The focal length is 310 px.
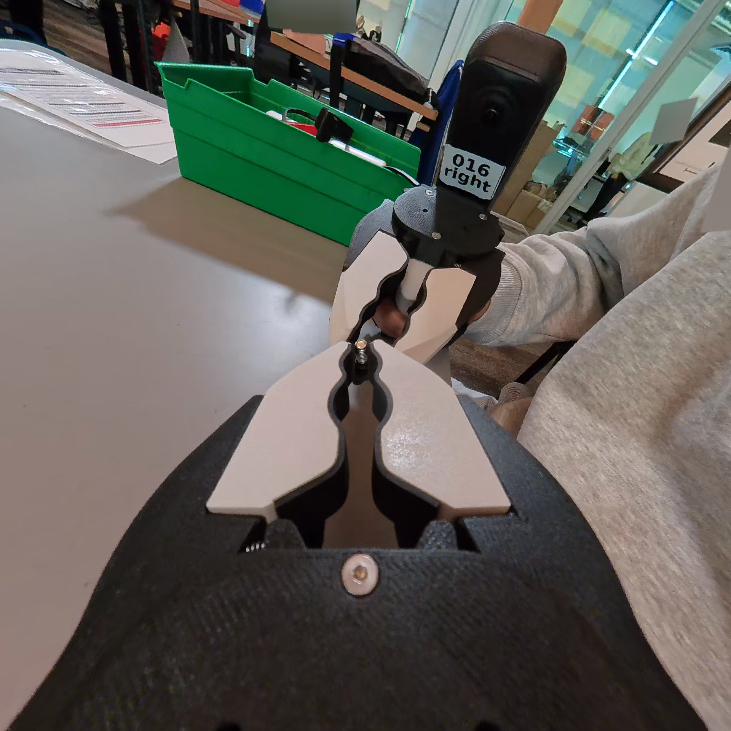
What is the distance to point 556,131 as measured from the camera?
3.418 meters

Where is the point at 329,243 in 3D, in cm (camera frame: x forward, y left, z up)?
(39.4, 4.6, 15.6)

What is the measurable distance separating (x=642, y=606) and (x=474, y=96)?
27.9cm

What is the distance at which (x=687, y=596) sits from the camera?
0.528 ft

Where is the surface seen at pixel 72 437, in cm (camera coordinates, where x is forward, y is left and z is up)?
(15.9, 15.1, -3.7)

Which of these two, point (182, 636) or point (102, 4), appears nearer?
point (182, 636)

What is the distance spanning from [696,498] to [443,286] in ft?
0.615

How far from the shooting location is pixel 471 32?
432.9 cm

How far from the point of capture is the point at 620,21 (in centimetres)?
411.1

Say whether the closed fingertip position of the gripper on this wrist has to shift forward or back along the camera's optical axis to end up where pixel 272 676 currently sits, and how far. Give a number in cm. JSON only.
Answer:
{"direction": "back", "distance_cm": 10.4}

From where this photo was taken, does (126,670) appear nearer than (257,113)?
Yes

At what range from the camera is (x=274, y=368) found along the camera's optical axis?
0.760 ft

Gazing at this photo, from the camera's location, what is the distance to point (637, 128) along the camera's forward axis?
328.4cm

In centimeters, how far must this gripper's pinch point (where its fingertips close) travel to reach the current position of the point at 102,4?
337.1

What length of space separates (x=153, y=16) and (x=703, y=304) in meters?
4.759

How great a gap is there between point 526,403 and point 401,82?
159.0 centimetres

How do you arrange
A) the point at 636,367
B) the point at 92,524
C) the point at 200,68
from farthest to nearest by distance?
the point at 200,68
the point at 636,367
the point at 92,524

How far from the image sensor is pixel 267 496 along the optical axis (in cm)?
6.6

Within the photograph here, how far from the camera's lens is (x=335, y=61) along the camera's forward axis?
1241mm

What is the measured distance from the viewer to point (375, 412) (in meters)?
0.116

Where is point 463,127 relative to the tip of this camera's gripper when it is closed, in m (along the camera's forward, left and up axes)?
(0.022, -0.055, 0.120)

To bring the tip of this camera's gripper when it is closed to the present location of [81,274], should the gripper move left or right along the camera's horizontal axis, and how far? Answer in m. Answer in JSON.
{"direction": "left", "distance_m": 0.211}

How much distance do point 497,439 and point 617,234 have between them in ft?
1.156

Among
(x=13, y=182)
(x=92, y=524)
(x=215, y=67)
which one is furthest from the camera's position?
(x=215, y=67)

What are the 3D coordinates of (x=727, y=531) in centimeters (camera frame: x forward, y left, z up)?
(15.8, -18.7, -8.6)

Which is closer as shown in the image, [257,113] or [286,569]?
[286,569]

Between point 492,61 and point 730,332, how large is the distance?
0.695 ft
